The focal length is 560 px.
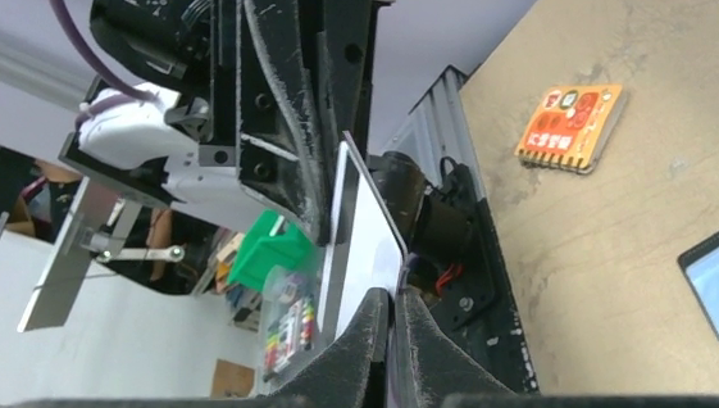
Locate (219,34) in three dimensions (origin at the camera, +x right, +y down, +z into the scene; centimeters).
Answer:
(-5.9, -7.2, 24.7)

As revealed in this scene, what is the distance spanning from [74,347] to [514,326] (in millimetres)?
2554

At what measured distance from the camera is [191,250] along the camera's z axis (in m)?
1.739

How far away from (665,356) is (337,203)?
289 millimetres

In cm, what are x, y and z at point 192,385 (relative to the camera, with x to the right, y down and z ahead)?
(-79.7, 87.3, 267.7)

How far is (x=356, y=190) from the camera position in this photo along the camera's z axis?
0.166 m

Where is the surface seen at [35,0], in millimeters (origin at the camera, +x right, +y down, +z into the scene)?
(-391, -245, 714)

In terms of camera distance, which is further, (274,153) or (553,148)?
(553,148)

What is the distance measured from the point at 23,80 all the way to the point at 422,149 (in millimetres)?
535

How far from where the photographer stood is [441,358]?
0.301 ft

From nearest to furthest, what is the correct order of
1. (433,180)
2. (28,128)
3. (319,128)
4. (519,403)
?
(519,403)
(319,128)
(433,180)
(28,128)

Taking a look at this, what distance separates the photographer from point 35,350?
2477mm

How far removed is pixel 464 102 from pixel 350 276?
0.596m

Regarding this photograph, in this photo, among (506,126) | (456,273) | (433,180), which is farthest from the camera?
(433,180)

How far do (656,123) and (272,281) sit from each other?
0.654 metres

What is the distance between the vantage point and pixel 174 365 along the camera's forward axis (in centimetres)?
268.3

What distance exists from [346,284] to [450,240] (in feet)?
1.315

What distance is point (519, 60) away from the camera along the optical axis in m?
0.648

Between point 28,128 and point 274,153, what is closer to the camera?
point 274,153

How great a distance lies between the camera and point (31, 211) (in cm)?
284.7

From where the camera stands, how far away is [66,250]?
4.140ft

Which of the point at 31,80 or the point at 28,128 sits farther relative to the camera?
the point at 28,128

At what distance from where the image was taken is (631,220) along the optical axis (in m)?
0.422
